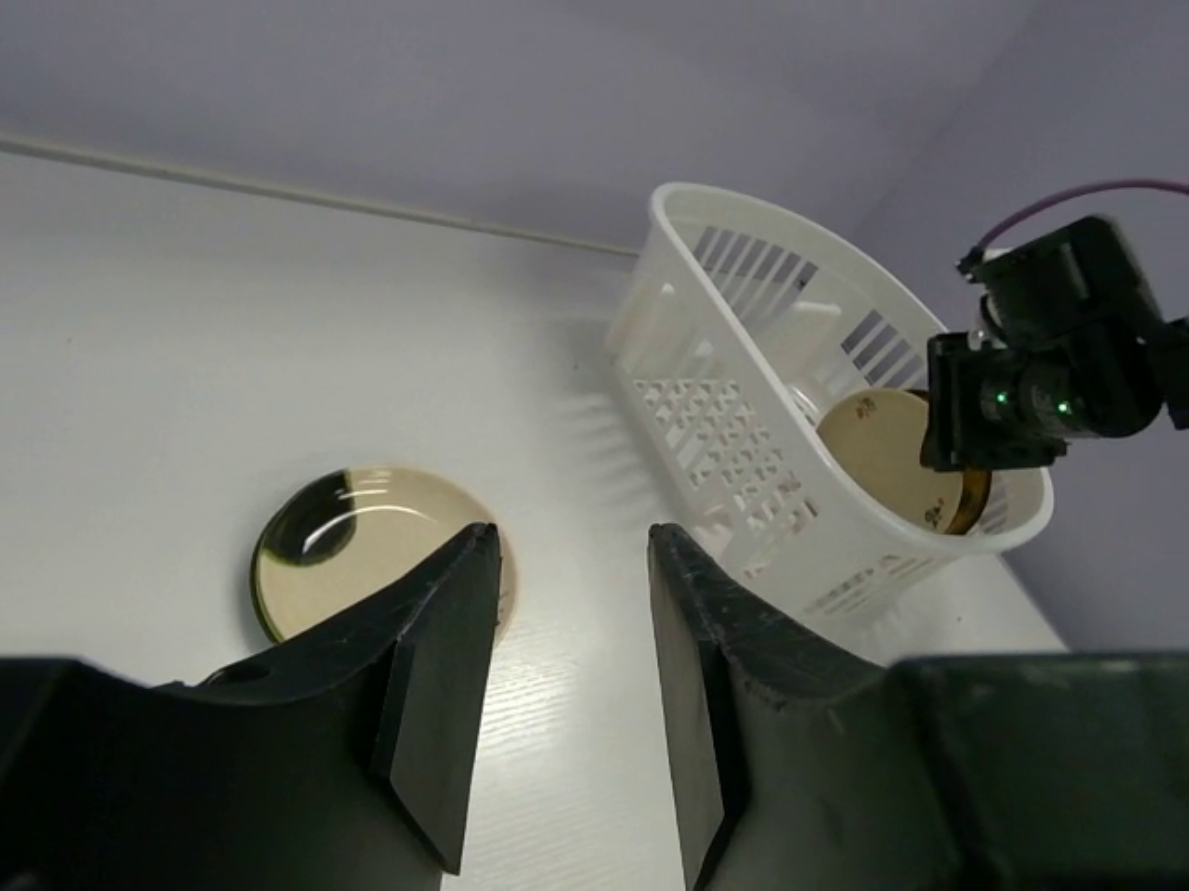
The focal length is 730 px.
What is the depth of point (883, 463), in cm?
63.4
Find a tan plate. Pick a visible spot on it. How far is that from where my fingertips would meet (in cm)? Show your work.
Where the fingertips would meet: at (571, 535), depth ≈ 14.9 cm
Tan plate: at (361, 524), depth ≈ 44.7 cm
Forward = object depth - fingertip depth = 44.7 - 14.9 = 29.8 cm
Right of the fingertips ≈ -14.1 cm
Down from the fingertips ≈ 2.6 cm
Total distance = sqrt(forward^2 + right^2 + down^2) = sqrt(29.8^2 + (-14.1)^2 + 2.6^2) = 33.1 cm
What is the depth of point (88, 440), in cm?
41.5
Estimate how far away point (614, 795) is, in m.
0.419
